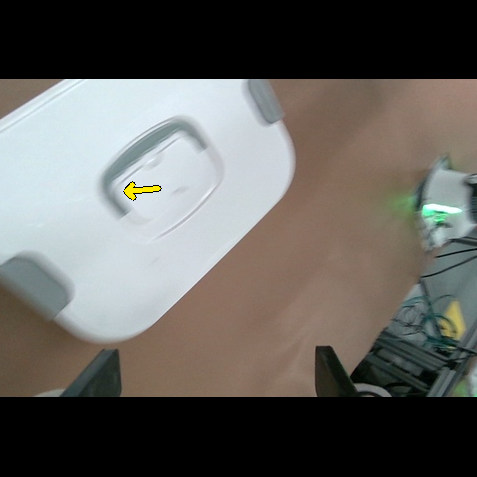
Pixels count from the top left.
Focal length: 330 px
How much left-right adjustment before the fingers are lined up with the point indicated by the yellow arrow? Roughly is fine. left 103 mm
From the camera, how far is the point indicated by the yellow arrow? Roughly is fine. 327 mm
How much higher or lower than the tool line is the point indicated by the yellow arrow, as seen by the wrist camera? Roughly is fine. up 85 mm
